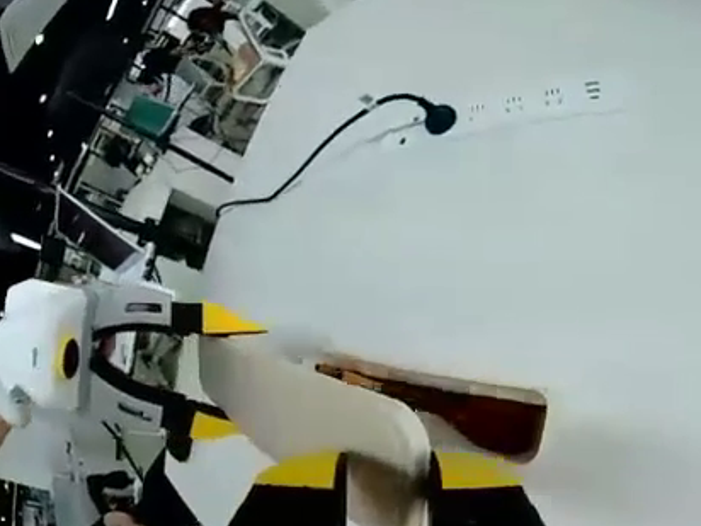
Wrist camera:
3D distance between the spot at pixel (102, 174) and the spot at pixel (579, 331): 449.9 cm
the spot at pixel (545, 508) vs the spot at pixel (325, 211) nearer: The spot at pixel (545, 508)
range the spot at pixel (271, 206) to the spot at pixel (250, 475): 41.0 cm
